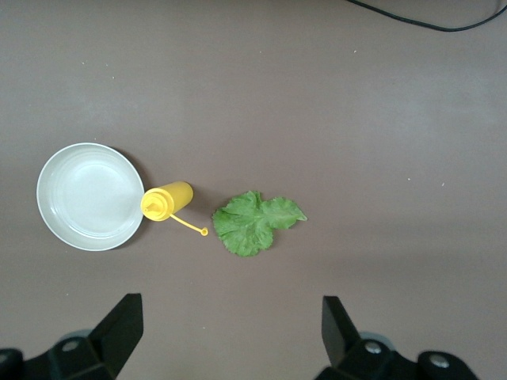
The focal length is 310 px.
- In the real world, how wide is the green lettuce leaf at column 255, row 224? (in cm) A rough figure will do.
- 14 cm.
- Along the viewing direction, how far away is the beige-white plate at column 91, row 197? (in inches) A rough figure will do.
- 22 in.
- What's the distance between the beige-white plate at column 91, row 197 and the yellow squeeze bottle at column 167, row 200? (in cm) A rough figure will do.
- 23 cm.
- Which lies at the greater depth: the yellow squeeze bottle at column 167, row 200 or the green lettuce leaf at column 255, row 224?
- The green lettuce leaf.
